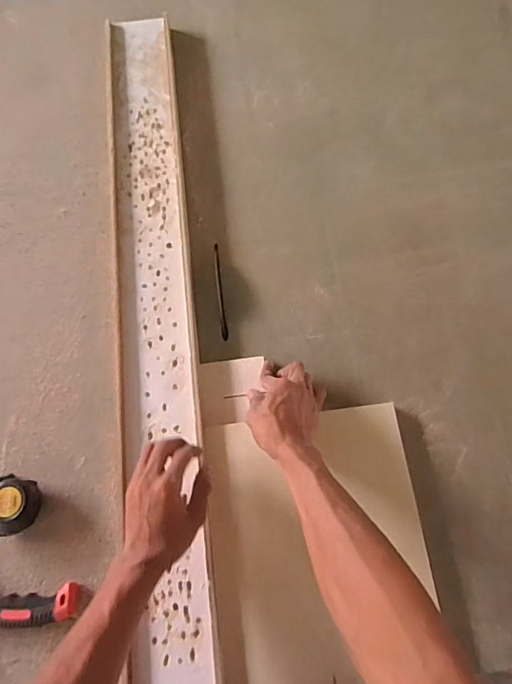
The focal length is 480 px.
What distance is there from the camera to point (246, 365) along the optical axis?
66.6 cm

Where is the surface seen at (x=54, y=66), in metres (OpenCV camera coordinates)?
(-0.348, -0.475, 0.851)

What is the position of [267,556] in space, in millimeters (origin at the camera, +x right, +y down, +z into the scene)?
(14, 255, 574)

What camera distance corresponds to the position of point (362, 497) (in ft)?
1.904

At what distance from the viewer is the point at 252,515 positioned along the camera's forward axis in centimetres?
58.9

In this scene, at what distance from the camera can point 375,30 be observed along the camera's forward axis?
33.34 inches

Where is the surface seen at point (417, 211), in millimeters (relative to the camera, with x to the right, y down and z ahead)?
(245, -197, 732)

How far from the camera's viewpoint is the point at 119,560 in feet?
1.637

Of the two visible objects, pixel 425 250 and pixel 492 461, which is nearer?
pixel 492 461

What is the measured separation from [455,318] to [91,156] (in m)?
0.620

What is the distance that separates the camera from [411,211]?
732mm

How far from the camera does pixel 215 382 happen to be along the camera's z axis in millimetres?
664

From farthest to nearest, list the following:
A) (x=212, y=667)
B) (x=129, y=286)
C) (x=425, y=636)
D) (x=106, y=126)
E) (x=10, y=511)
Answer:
(x=106, y=126)
(x=129, y=286)
(x=10, y=511)
(x=212, y=667)
(x=425, y=636)

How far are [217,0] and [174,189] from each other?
0.408m

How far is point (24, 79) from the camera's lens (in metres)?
0.854

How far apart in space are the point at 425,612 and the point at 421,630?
0.016m

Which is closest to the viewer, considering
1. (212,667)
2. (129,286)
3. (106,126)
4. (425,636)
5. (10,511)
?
(425,636)

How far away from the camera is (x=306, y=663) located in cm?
53.4

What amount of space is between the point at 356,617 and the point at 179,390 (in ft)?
1.153

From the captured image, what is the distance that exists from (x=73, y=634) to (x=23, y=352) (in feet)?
1.284

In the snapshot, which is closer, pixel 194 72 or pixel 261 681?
pixel 261 681

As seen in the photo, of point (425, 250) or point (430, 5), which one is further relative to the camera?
point (430, 5)

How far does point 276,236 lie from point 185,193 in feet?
0.533
